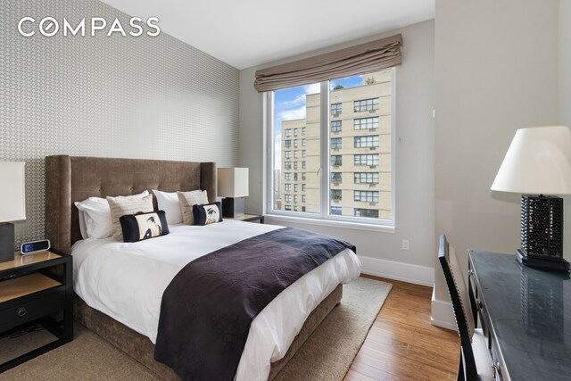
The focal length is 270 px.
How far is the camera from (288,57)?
12.4 ft

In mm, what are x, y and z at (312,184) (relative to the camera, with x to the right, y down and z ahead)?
(374, -86, 3746)

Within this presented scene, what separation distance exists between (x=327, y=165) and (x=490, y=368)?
110 inches

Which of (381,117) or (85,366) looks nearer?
(85,366)

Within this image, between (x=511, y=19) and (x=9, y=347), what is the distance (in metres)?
4.07

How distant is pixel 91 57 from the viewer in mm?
2506

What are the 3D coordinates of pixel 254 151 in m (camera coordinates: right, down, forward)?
(-0.47, -0.59, 4.12)

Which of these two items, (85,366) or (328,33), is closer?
(85,366)

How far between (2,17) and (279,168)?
3.01m

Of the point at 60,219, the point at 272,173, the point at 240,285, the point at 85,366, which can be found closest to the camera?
the point at 240,285

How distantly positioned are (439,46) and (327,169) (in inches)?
72.5

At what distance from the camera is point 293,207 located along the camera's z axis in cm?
397

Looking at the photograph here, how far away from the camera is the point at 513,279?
116 cm

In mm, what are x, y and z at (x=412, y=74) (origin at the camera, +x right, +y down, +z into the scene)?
(1384, -1262, 2967)

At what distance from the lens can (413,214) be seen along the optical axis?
9.90 ft

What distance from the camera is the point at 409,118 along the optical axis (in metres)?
3.00

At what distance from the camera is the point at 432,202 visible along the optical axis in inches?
114

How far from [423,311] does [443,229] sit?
806mm

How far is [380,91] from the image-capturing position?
3242 millimetres

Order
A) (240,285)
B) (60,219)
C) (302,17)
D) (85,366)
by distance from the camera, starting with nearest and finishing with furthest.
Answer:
(240,285)
(85,366)
(60,219)
(302,17)

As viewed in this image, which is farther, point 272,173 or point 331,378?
point 272,173

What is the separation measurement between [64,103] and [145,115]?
748 millimetres

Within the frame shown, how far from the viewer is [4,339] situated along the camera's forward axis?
6.31ft
